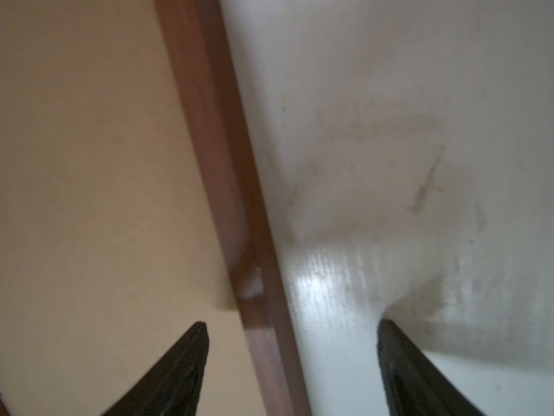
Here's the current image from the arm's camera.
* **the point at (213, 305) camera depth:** 122 mm
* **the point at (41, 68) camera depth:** 115 mm
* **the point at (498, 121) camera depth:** 63 mm
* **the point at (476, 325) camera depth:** 80 mm
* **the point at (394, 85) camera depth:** 70 mm
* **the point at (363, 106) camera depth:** 74 mm
